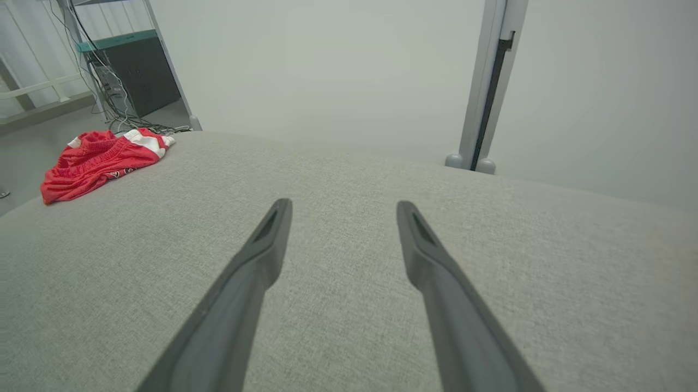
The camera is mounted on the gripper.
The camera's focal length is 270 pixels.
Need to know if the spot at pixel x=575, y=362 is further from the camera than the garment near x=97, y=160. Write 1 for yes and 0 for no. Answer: 0
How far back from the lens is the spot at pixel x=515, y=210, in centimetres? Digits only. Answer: 28.3
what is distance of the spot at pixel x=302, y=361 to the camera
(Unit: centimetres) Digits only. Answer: 17.1
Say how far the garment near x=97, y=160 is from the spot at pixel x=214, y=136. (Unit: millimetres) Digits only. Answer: 196
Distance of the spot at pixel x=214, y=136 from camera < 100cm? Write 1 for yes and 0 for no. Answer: 1
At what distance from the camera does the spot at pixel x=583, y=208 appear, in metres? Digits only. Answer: 0.286
